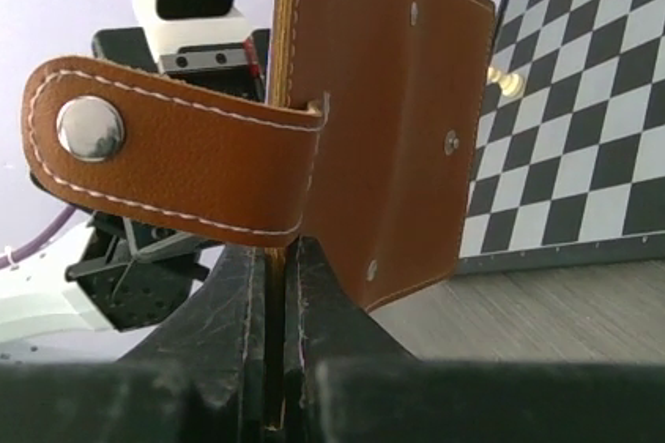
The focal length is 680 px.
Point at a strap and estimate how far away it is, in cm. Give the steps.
Location: (232, 145)
Opposite edges: (22, 116), (308, 187)
Size in pixels = sqrt((308 - 22)**2 + (187 - 116)**2) = 295 px
Real size ~ 4.4 cm
Depth = focal length * real size / size in pixels = 680 * 4.4 / 295 = 10.1 cm
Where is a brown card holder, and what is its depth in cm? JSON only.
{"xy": [333, 164], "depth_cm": 14.1}
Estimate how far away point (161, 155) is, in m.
0.10
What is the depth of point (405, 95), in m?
0.17
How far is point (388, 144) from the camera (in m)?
0.16
